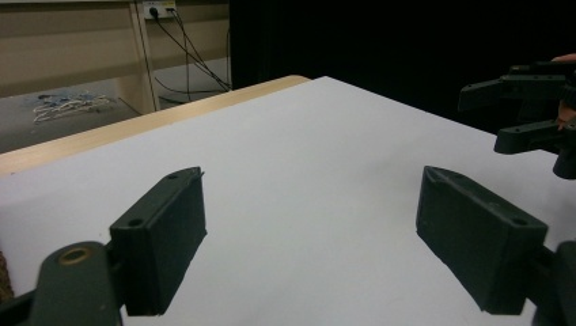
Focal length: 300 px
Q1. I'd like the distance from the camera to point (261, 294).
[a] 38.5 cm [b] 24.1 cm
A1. [b]

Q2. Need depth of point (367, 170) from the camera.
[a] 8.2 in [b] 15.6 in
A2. [b]

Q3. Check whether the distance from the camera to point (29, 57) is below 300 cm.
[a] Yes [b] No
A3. [a]

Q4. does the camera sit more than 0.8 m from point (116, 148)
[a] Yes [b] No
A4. [b]

